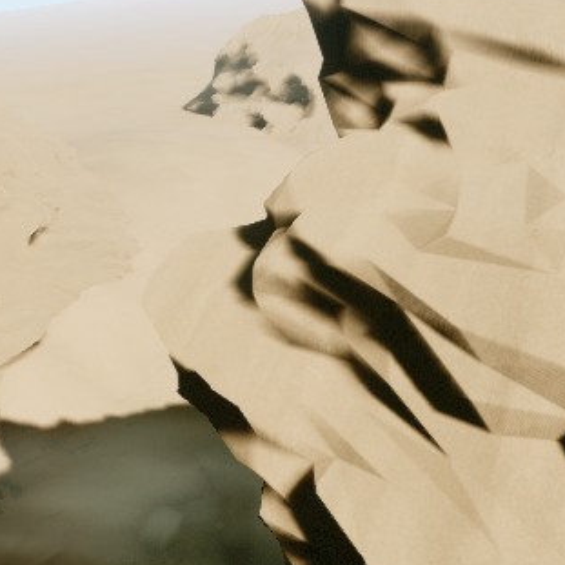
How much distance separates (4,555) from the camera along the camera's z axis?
18325 mm

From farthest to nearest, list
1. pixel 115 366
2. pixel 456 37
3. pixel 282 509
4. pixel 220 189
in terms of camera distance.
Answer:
pixel 220 189
pixel 115 366
pixel 456 37
pixel 282 509

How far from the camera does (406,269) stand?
537 centimetres

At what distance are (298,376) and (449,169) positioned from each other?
8.18ft

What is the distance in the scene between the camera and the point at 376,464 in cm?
523

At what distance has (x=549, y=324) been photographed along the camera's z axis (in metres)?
4.79

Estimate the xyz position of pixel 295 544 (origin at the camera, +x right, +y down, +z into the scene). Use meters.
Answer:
(0.07, 2.38, 5.50)

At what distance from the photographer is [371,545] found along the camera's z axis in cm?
485

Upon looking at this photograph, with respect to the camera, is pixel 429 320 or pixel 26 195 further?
pixel 26 195

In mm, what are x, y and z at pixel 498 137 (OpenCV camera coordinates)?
(2038, -1437, 6211)

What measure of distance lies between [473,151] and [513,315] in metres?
1.98

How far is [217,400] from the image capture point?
658cm

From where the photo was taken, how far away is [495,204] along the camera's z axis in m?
5.38

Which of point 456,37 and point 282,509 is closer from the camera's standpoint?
point 282,509

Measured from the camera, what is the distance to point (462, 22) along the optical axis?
6841 mm

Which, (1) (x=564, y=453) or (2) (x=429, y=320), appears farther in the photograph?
(2) (x=429, y=320)

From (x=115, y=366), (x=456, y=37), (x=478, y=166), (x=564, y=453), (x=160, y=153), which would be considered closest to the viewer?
(x=564, y=453)

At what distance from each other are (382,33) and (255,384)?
179 inches

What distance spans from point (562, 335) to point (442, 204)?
1.52 metres

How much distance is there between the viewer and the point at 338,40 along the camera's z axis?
780 cm

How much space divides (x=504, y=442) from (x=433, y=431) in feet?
1.65

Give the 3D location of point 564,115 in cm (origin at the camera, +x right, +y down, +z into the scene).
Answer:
(261, -162, 621)

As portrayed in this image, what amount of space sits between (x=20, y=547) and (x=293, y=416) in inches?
707
